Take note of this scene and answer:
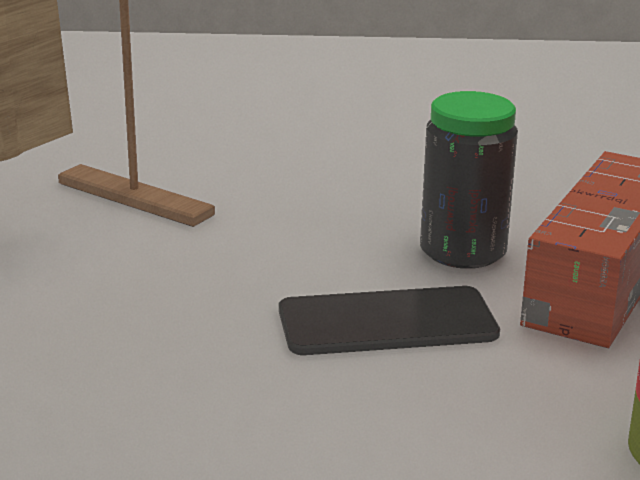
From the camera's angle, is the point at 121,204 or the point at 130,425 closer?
the point at 130,425

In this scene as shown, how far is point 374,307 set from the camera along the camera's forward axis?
93.9 cm

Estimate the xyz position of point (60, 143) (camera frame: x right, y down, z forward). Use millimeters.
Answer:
(-259, -96, 1247)

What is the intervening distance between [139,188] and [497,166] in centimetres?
33.4

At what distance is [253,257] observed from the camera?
102.8 centimetres

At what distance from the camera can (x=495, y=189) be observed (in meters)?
0.983

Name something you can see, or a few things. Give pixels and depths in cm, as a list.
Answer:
- phone (386,320): 92.2 cm
- box (587,256): 88.4 cm

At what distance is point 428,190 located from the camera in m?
1.002

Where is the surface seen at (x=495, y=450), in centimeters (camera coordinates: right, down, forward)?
(11.1, 13.3, 79.2)

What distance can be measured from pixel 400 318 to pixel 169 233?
244mm

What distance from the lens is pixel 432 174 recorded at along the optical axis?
3.255 feet

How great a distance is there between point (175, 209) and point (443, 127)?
25.5 centimetres

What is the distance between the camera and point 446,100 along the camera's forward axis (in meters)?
0.992

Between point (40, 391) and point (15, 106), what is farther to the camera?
point (15, 106)

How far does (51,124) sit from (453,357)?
36.9cm

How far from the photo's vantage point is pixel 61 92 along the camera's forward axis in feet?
3.260

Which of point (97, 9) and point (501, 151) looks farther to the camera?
point (97, 9)

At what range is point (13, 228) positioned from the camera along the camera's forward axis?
1.071 metres
